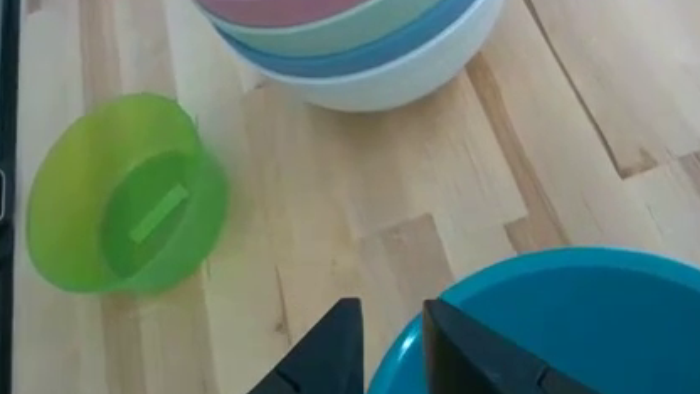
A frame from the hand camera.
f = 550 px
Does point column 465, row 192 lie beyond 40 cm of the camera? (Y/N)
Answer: N
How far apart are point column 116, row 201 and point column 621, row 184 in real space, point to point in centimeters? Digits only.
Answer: 29.2
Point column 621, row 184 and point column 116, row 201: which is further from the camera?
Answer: point column 116, row 201
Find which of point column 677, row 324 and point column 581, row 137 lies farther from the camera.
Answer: point column 581, row 137
